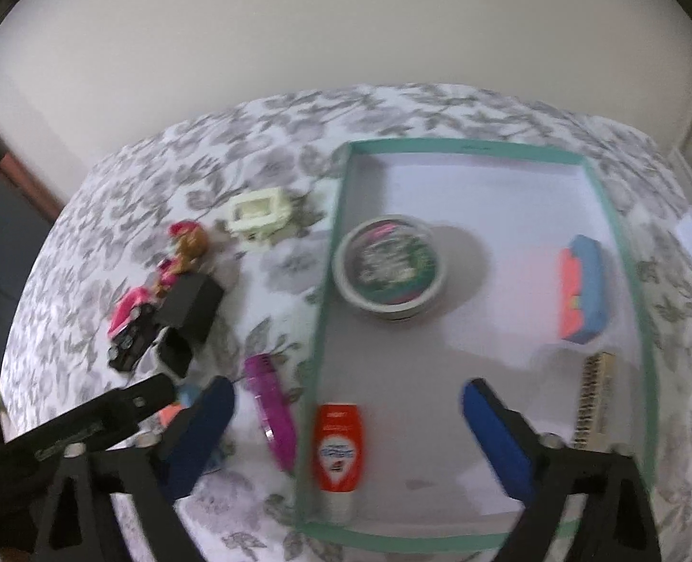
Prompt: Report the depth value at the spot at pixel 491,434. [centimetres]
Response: I'd say 7.8 centimetres.

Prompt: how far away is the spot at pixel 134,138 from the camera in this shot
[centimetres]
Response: 53.1 centimetres or so.

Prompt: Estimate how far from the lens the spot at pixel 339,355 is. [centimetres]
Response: Maybe 18.6 centimetres.

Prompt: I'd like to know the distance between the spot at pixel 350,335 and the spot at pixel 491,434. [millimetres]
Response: About 123 millimetres, straight-line.

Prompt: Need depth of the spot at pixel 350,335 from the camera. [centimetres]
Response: About 19.2 centimetres.

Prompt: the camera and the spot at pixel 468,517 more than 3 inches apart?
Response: yes

